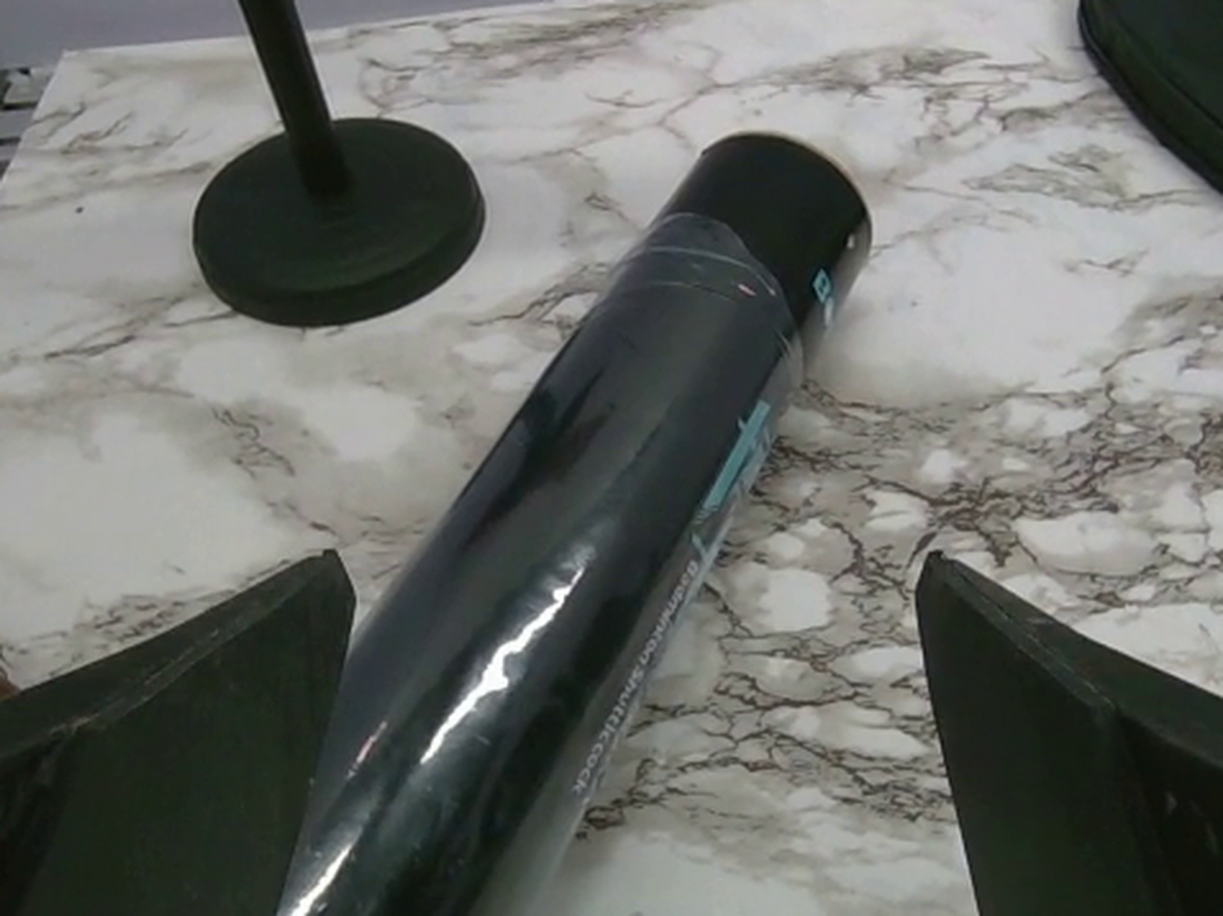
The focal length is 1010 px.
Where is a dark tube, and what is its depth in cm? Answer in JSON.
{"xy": [493, 681], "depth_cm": 21.0}
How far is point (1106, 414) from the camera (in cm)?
32.8
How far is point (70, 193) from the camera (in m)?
0.414
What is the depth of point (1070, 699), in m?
0.094
